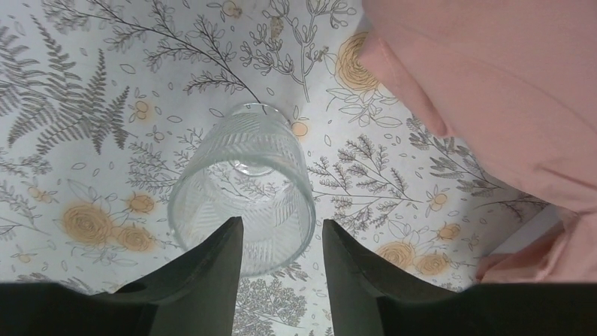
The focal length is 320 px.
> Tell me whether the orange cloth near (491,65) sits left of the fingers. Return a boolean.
false
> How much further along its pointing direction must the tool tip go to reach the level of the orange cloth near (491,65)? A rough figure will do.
0.05 metres
